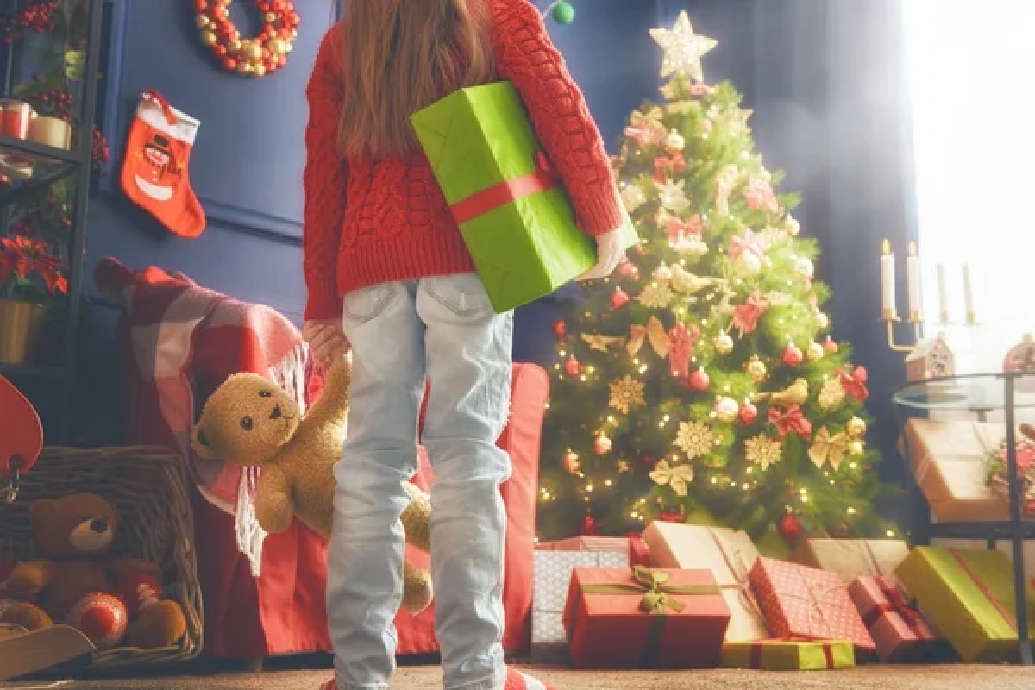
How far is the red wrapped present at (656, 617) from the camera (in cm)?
244.5
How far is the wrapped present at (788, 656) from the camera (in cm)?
253.3
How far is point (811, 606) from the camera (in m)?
2.771
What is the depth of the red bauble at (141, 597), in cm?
194.9
